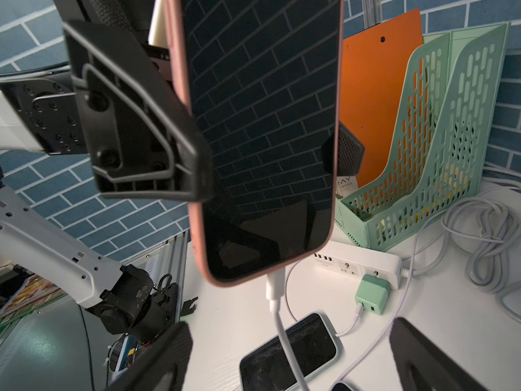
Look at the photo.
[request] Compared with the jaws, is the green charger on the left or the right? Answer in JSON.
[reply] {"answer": "right"}
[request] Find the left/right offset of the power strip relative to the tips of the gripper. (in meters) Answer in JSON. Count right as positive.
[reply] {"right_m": 0.107}
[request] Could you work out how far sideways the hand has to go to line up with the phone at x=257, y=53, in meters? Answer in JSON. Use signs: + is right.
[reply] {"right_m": -0.010}
